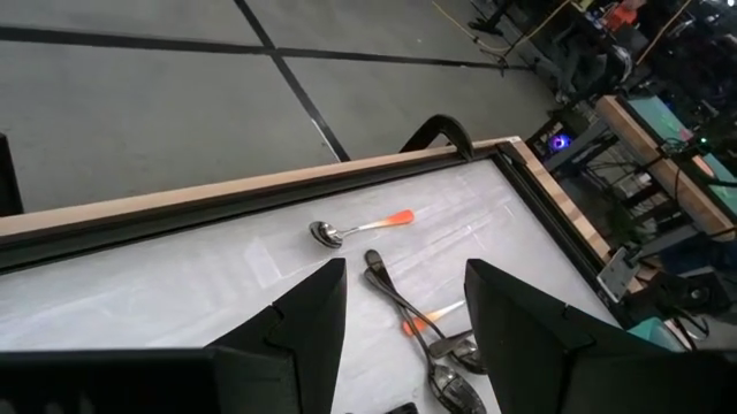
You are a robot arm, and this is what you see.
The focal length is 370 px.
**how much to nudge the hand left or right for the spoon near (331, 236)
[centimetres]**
left by 5.4

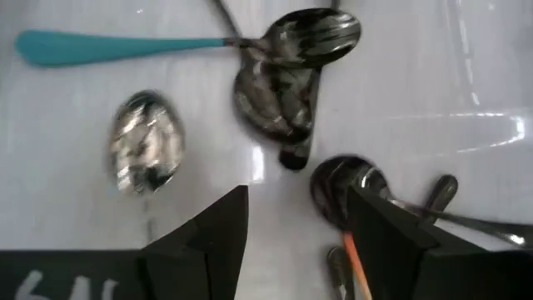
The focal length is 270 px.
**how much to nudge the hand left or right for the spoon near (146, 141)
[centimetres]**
left by 7.4

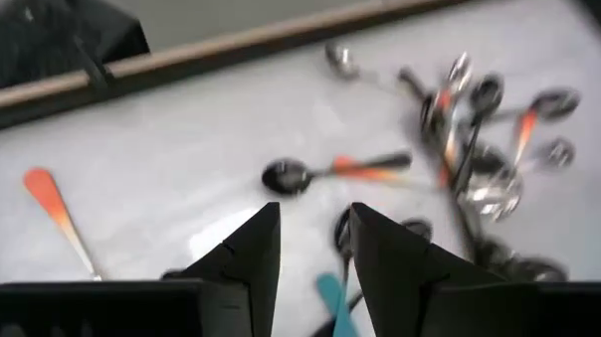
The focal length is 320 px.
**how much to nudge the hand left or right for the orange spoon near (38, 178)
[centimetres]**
left by 24.9

